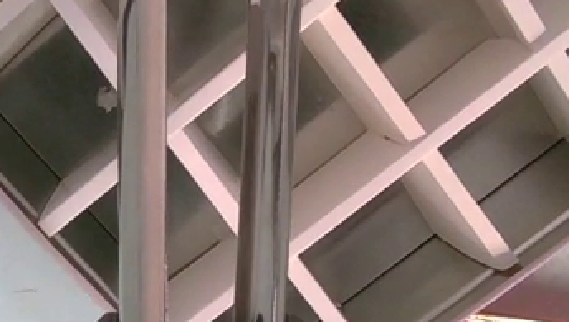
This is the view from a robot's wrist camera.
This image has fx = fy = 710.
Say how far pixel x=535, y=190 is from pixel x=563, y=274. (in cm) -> 5.2 centimeters.
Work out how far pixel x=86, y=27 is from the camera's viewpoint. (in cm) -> 17.4 centimeters.
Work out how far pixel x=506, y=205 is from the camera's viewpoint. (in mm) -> 231 millimeters.
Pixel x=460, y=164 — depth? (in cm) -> 24.6 centimeters.
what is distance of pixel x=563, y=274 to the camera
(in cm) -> 26.2 centimeters.
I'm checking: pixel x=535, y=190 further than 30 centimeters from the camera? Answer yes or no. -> No.
